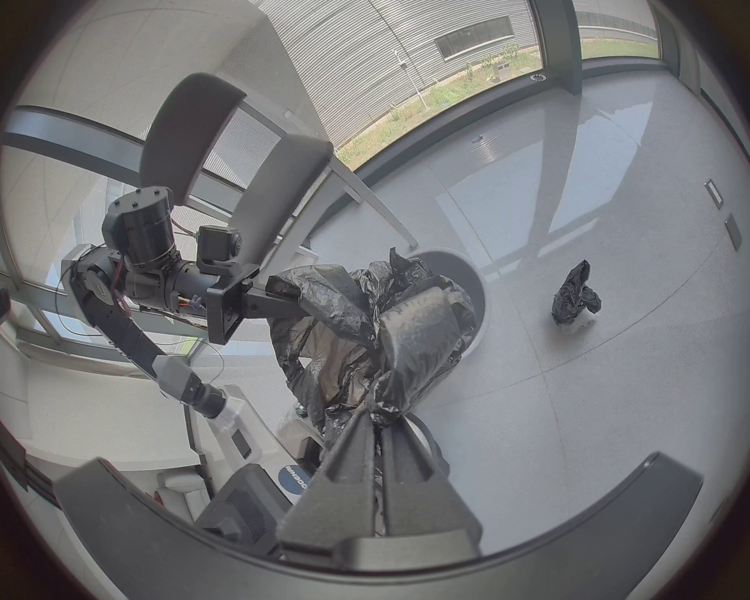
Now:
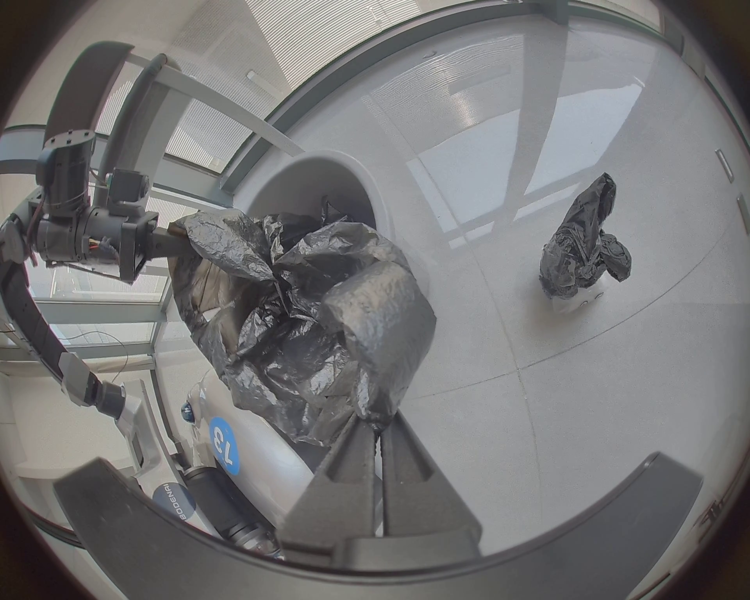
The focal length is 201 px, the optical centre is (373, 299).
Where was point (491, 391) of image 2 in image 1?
[526, 388]
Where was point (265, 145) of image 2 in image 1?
[344, 201]
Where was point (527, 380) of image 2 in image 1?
[549, 379]
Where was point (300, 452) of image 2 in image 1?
[415, 423]
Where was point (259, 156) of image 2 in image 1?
[338, 209]
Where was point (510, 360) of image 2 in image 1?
[537, 366]
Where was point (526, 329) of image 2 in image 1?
[546, 346]
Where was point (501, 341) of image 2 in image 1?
[531, 354]
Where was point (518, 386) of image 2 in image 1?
[543, 384]
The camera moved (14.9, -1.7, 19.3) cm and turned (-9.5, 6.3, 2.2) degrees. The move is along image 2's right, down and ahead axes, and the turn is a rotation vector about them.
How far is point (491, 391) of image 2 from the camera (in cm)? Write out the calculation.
Same point in image 1: (526, 388)
Lens distortion: too large to triangulate
Depth by eye ~ 29.9 cm
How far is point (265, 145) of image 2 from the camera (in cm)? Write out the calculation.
Same point in image 1: (344, 201)
Lens distortion: too large to triangulate
Depth by eye ~ 56.6 cm
